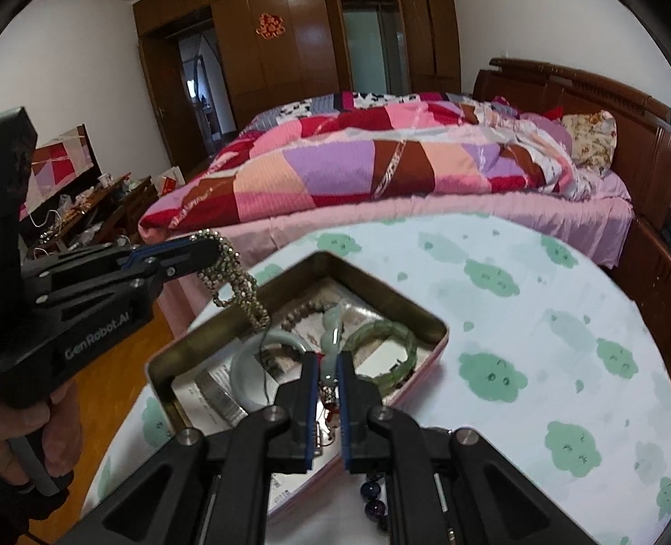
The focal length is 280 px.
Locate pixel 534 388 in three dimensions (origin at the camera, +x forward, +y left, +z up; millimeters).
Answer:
(175, -172, -94)

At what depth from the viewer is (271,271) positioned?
312 millimetres

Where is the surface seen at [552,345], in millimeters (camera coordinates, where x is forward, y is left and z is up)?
(198, -212, -65)

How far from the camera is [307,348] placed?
211mm

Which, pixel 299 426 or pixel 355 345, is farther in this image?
pixel 355 345

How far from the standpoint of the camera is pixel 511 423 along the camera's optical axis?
0.521 ft

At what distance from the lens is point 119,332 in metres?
0.08

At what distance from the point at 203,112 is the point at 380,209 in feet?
13.79

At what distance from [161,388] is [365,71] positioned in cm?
400.8

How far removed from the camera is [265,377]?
213 millimetres

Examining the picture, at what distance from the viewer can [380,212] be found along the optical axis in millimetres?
716

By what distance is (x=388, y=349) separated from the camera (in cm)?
22.9

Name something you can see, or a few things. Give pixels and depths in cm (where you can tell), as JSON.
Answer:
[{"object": "silver metal bead chain", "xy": [237, 280]}, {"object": "open gold-lined metal tin", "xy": [438, 331], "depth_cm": 20.1}, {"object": "green jade bangle", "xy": [379, 347]}]

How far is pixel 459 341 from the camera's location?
0.740 feet

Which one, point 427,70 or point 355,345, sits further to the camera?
point 427,70

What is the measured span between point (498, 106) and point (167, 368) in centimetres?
214.8

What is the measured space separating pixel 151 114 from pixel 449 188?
3.28 meters

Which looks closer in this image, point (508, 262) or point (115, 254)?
point (115, 254)
